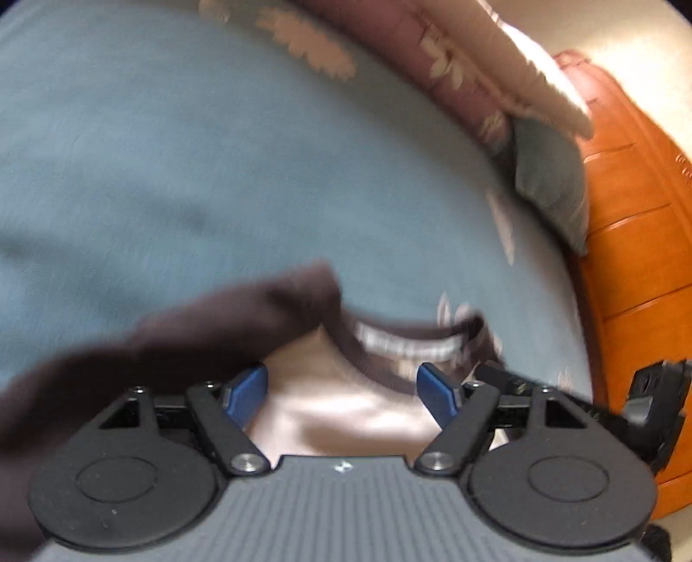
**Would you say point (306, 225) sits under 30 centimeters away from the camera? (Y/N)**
Y

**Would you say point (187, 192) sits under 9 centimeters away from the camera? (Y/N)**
N

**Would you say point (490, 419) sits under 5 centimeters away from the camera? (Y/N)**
N

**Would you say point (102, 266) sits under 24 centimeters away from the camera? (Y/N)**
Y

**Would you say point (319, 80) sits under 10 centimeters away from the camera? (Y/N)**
N

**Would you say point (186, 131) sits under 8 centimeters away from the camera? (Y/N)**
N

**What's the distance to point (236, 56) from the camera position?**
around 21.9 centimeters

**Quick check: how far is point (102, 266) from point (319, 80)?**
around 28.8 centimeters

